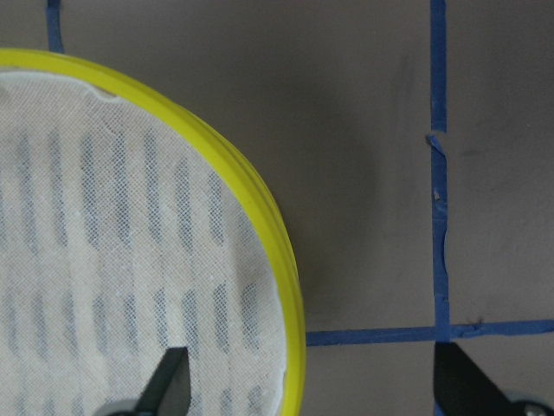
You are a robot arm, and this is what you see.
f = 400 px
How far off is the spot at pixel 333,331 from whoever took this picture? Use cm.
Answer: About 27.2 cm
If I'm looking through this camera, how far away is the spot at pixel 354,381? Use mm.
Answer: About 276 mm
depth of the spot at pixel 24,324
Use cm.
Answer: About 18.1 cm
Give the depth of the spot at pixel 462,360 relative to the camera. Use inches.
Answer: About 5.1 in
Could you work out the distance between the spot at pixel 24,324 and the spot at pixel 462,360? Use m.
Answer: About 0.182 m
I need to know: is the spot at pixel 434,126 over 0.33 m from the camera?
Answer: Nope
